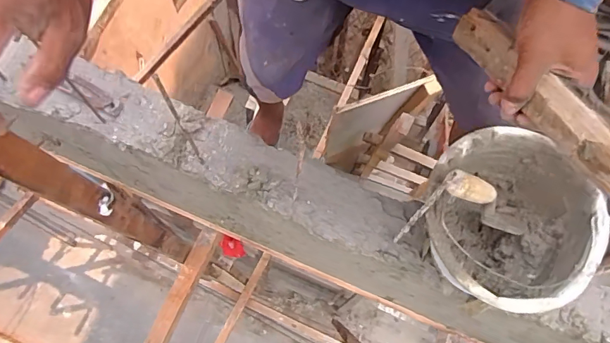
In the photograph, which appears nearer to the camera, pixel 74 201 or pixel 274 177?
pixel 74 201

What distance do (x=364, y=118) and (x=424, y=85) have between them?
49.2 cm

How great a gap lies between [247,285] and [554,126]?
6.125 ft

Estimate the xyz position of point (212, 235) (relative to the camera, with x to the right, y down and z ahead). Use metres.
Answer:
(-0.236, 0.163, 1.088)

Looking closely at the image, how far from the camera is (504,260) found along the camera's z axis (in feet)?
2.164

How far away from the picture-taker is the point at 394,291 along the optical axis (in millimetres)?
902

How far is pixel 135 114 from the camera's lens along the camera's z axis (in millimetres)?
800

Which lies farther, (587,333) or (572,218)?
(587,333)

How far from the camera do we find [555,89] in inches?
15.44

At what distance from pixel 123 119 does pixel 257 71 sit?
273 millimetres

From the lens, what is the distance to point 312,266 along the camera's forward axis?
1006 mm

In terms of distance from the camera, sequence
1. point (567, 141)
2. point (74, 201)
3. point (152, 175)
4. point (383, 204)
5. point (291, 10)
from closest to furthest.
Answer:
point (567, 141)
point (74, 201)
point (291, 10)
point (383, 204)
point (152, 175)

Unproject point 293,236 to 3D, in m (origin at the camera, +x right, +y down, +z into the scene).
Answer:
(-0.023, 0.133, 0.865)

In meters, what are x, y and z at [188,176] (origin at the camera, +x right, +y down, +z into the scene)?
(-0.217, 0.011, 0.800)

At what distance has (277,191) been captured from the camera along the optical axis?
29.69 inches

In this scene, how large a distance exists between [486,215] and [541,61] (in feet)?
0.884

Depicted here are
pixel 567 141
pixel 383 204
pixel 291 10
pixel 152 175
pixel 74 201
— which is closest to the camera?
pixel 567 141

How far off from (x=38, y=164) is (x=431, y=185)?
490 millimetres

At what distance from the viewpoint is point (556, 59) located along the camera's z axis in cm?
39.5

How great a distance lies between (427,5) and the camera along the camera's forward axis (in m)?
0.589

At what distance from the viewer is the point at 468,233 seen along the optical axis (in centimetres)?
68.2

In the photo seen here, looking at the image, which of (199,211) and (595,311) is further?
(199,211)

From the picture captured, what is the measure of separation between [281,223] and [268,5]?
38.7 cm
